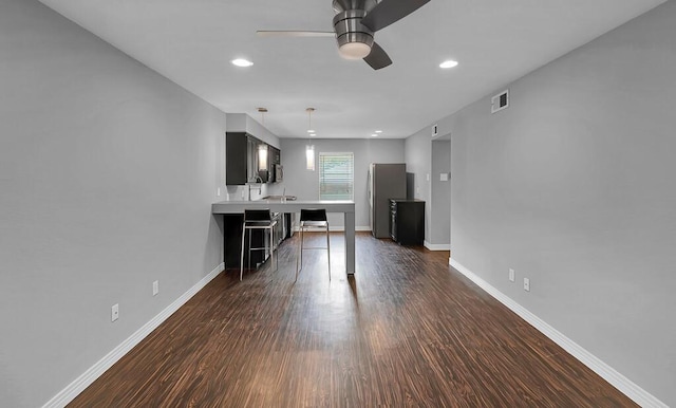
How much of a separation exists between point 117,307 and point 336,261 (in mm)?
3453

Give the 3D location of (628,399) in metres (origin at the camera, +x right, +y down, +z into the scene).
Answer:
(1.81, 1.21, 2.13)

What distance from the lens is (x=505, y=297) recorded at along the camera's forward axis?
3.73m

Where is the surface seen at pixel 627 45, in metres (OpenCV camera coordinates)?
(1.86, -1.02, 2.20)

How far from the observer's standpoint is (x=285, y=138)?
8758 millimetres

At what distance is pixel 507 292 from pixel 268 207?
10.2 ft

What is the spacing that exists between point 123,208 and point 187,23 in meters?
1.47

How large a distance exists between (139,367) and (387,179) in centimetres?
625

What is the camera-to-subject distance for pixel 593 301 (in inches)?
98.7

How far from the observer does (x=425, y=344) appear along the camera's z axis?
2.81 m

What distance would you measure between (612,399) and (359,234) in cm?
647

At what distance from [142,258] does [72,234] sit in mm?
823

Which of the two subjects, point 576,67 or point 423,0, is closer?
point 423,0

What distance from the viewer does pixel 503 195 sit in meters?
3.76

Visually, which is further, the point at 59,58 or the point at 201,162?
the point at 201,162

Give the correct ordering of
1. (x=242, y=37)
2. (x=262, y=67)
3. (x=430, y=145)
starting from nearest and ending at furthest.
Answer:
(x=242, y=37)
(x=262, y=67)
(x=430, y=145)

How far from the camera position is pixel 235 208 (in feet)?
15.5

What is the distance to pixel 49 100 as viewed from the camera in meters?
1.97

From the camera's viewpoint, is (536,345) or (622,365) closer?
(622,365)

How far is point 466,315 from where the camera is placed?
3.43m

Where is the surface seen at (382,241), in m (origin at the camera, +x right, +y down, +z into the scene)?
(0.98, 0.82, 7.51)

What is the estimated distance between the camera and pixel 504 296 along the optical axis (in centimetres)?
375

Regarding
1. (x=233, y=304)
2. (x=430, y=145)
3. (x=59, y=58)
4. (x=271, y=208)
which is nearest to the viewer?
(x=59, y=58)
